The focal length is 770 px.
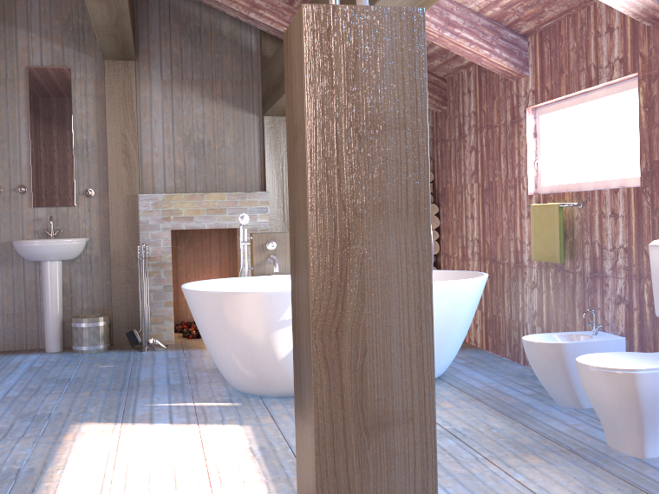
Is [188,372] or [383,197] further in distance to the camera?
[188,372]

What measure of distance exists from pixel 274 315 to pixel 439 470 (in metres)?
1.46

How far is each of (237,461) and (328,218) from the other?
213 cm

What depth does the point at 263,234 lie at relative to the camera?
5.49 metres

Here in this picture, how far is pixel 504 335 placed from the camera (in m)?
5.62

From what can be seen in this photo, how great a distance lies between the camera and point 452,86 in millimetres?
6435

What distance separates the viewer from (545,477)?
10.1 ft

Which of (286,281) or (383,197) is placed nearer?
(383,197)

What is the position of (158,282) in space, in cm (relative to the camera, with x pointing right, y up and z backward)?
(-147, -31, -660)

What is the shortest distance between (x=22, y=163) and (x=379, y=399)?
5.75 meters

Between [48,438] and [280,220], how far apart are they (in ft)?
11.4

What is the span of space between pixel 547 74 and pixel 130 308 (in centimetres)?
396

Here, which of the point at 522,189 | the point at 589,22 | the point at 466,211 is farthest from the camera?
the point at 466,211

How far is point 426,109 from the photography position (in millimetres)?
1569

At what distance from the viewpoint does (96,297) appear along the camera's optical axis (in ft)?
22.0

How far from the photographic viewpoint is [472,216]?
241 inches

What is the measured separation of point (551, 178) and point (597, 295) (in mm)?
1095

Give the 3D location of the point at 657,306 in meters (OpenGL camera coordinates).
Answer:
(1.51, -0.27, -3.55)

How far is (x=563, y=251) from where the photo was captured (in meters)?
4.57

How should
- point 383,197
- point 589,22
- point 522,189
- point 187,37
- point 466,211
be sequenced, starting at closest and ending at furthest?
point 383,197 → point 589,22 → point 522,189 → point 466,211 → point 187,37

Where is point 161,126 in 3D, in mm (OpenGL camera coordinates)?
(-1483, 1062, -6770)

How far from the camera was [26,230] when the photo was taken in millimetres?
6554

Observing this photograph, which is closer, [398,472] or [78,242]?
[398,472]
